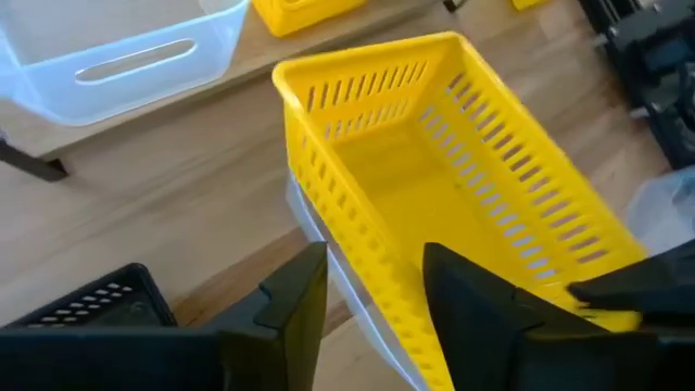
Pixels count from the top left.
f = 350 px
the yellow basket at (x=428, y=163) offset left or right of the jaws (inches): 1.8 right
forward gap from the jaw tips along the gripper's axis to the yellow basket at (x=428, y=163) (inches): 5.8
